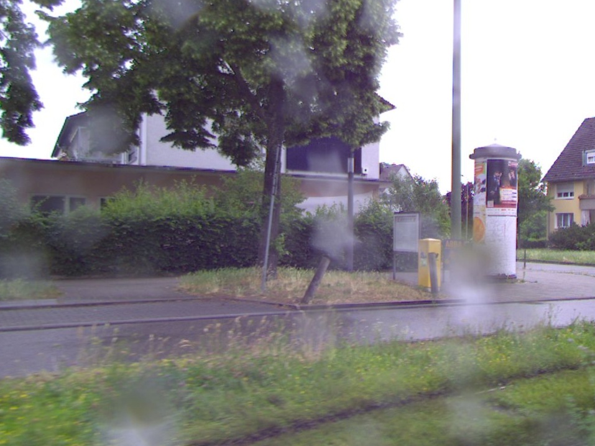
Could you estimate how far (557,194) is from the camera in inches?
2259

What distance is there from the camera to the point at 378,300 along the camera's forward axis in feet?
42.1

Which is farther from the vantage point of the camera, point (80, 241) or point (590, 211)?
point (590, 211)

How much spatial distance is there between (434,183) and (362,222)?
4452mm

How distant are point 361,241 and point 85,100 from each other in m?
10.3

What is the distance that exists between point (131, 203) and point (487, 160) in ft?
37.4

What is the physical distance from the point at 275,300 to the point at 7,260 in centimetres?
896

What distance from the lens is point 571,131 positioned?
60231mm

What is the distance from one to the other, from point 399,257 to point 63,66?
1251cm

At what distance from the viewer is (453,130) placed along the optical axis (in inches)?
695

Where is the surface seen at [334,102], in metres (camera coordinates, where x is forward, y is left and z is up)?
(14.94, -0.93, 2.81)

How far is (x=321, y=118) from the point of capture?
1853 centimetres

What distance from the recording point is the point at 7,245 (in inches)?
696

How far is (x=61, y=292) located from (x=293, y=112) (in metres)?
8.26

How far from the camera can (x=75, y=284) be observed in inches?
581

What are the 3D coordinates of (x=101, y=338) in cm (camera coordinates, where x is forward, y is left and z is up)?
(1836, 555, -317)

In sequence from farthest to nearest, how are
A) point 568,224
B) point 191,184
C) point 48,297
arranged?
1. point 568,224
2. point 191,184
3. point 48,297

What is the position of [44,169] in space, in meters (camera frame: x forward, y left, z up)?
(22.75, 8.75, 1.79)

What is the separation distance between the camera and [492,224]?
18376 millimetres

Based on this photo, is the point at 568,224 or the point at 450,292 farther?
the point at 568,224

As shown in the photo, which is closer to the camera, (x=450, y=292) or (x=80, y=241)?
(x=450, y=292)

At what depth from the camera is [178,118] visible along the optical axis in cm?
1561

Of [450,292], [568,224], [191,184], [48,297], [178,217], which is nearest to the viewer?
[48,297]
